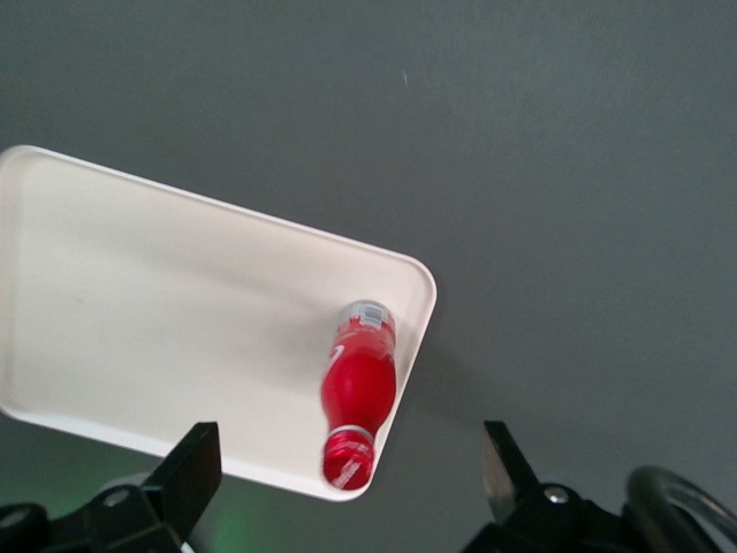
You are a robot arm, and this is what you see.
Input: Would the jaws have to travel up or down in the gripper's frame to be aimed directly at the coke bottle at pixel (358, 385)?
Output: Go down.
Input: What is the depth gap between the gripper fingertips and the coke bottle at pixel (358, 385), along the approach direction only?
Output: 105 millimeters in the pointing direction.
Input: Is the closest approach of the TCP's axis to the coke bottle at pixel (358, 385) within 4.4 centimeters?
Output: Yes.
